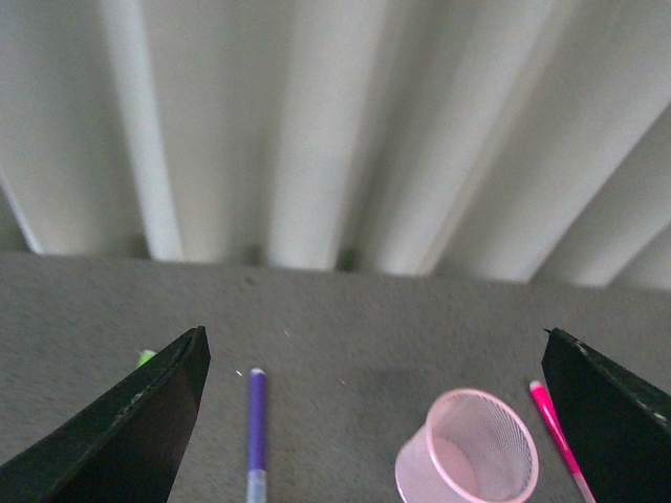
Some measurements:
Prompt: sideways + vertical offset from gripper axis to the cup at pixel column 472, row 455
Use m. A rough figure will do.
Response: 0.11 to the right, 0.26 down

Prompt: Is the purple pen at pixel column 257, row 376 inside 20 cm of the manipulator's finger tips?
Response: No

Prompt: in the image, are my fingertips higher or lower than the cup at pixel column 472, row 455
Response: Higher

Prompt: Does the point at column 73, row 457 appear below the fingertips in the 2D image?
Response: Yes

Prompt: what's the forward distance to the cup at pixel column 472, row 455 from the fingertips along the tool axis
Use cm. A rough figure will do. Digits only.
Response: 15

